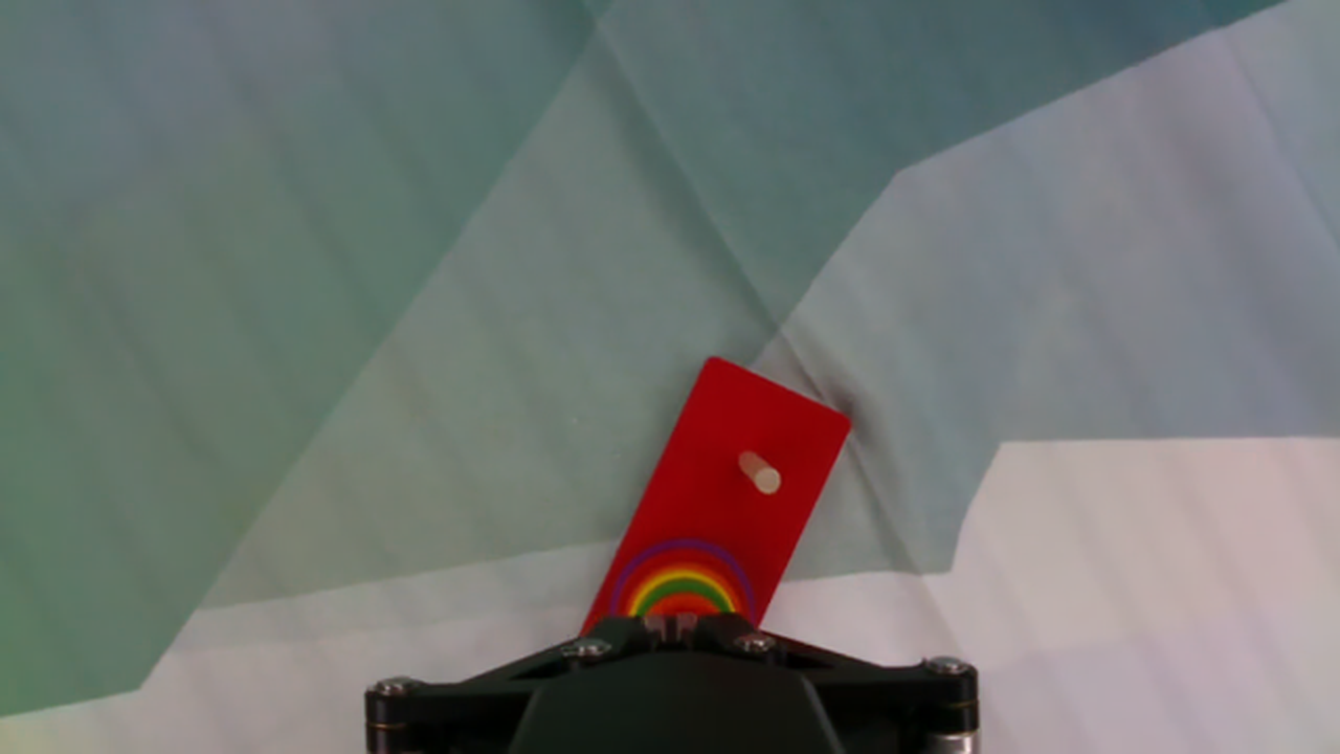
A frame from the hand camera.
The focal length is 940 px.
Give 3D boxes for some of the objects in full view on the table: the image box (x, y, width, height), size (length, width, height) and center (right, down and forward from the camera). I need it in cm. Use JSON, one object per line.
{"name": "red rectangular block", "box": [582, 358, 268, 275], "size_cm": [10.5, 5.8, 5.1], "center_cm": [1.9, 5.2, 33.2]}

